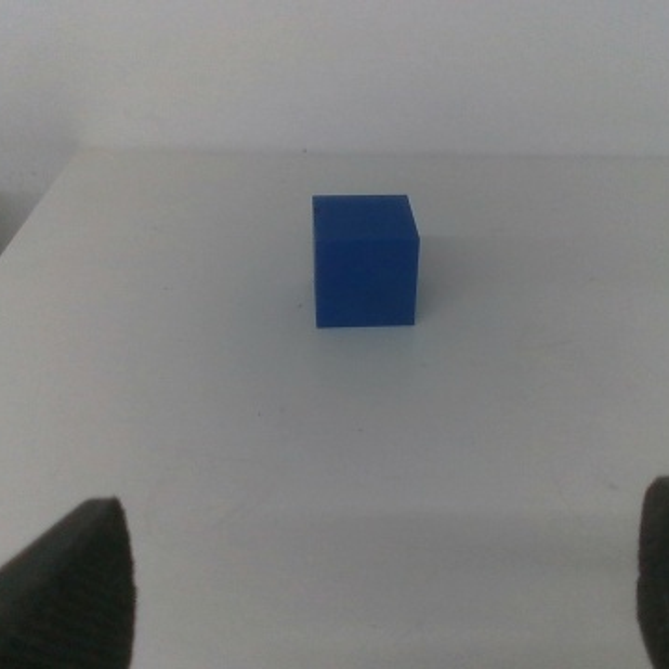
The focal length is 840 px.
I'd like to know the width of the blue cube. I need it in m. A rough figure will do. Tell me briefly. Roughly 0.05 metres.
